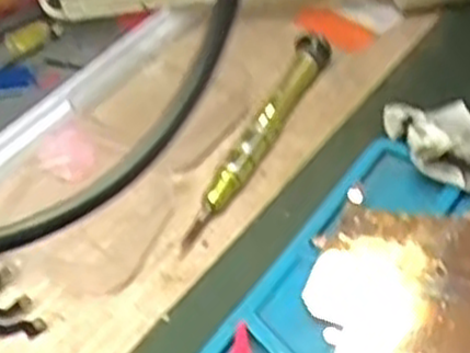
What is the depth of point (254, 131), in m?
0.34
